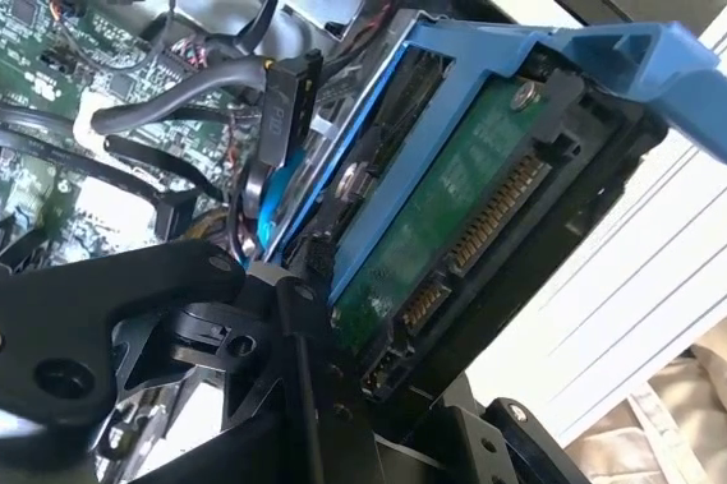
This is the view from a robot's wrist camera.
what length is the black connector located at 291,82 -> ~23 mm
